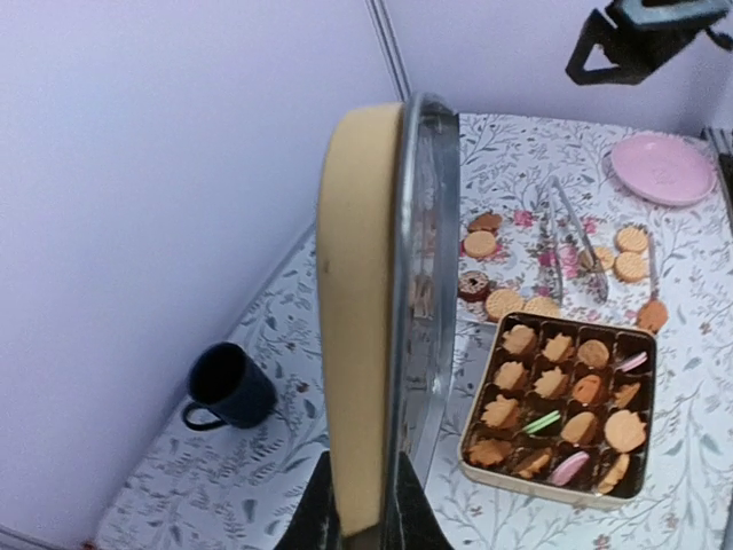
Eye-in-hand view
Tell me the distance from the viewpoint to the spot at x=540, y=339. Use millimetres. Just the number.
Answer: 387
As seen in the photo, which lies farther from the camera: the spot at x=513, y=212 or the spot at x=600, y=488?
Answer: spot at x=513, y=212
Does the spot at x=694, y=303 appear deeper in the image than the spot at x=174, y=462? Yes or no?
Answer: No.
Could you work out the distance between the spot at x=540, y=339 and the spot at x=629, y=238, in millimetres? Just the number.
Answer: 230
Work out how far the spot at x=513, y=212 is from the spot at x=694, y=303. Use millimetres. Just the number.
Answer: 304
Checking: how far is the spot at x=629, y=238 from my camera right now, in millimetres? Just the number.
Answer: 461
